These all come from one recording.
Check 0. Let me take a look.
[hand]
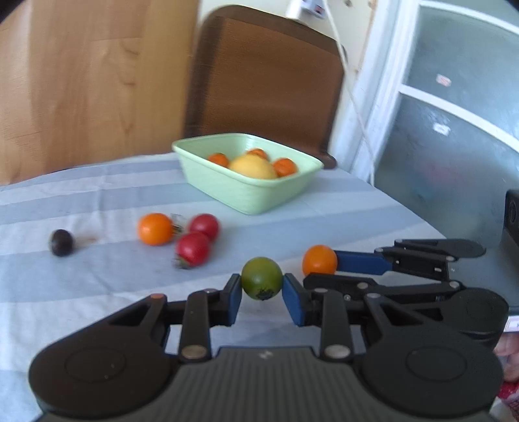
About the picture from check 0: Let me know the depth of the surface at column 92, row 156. 13.3 inches
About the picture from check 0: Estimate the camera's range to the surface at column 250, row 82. 15.8 inches
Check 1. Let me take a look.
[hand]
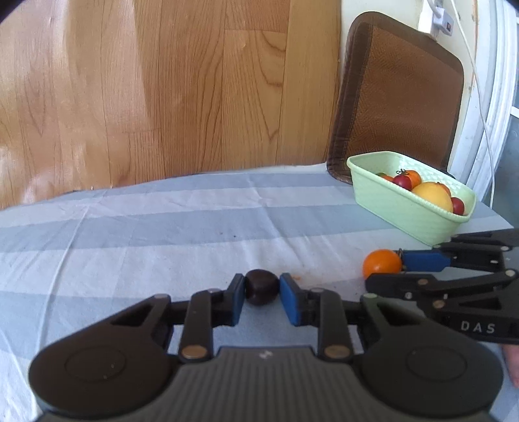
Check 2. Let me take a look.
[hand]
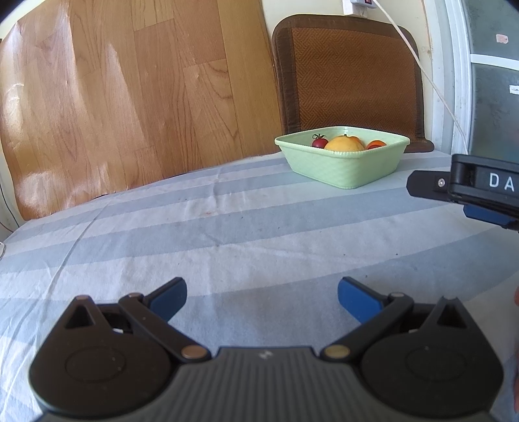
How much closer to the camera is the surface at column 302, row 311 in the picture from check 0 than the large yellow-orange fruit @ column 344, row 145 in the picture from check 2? 7.5 inches
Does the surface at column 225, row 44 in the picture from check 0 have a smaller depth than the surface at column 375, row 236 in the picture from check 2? No
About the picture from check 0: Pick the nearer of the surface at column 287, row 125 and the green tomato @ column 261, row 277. The green tomato @ column 261, row 277
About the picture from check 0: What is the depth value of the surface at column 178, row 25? 11.0 inches
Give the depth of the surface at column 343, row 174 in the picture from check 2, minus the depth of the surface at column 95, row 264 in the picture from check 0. 4.7 inches
